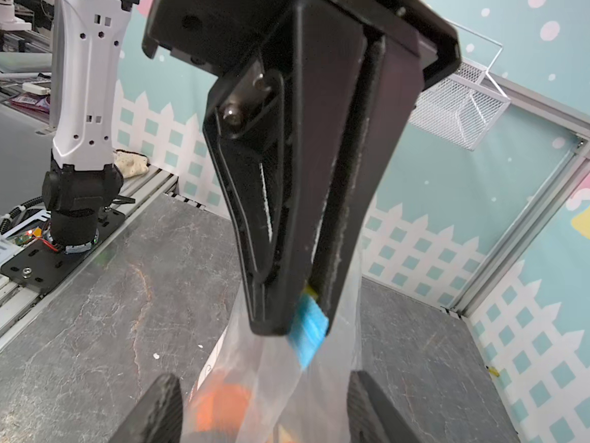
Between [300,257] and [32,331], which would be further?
[32,331]

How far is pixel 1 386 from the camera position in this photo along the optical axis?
0.329m

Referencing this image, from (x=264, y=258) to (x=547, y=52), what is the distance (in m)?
0.744

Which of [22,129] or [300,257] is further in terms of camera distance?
[22,129]

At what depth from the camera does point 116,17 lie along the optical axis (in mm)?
337

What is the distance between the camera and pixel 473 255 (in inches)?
31.72

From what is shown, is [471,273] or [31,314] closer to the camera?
[31,314]

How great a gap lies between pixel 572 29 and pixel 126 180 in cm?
85.4

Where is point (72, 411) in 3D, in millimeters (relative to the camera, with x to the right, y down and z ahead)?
(-230, 182, 340)

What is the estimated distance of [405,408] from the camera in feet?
1.729

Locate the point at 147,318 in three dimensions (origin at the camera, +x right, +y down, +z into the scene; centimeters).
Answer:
(-20.4, 12.3, 45.9)

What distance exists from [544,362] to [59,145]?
0.806m

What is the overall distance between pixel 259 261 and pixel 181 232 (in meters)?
0.567

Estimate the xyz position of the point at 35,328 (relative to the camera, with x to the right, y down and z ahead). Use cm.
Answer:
(-30.8, 11.8, 38.4)

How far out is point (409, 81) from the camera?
10.4cm

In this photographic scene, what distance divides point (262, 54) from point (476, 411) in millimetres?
657

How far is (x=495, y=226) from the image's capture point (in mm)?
772

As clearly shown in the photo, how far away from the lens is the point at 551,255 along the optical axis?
694 mm

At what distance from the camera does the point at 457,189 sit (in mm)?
744

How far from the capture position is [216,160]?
12.1 centimetres

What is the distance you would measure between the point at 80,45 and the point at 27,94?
2.097ft

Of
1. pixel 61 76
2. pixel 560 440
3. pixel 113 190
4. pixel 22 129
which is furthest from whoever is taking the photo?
pixel 22 129

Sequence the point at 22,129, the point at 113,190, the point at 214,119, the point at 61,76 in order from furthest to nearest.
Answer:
the point at 22,129, the point at 113,190, the point at 61,76, the point at 214,119
